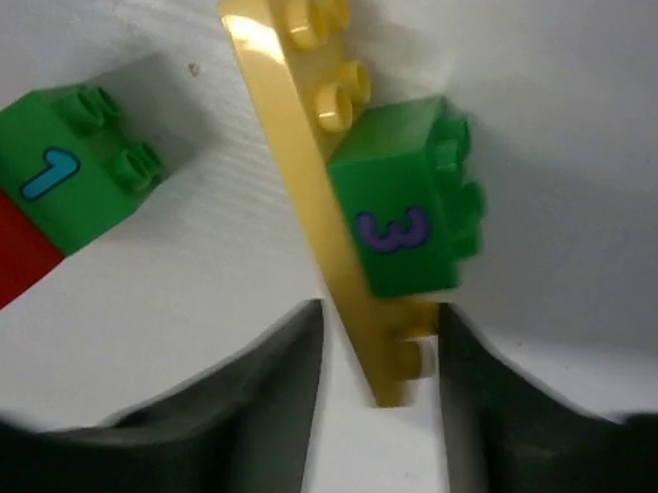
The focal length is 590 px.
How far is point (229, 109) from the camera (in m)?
0.142
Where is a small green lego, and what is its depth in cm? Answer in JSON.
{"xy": [412, 208], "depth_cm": 11.0}
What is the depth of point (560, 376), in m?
0.165
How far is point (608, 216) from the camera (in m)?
0.137
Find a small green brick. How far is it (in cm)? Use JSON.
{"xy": [55, 150], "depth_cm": 12.1}
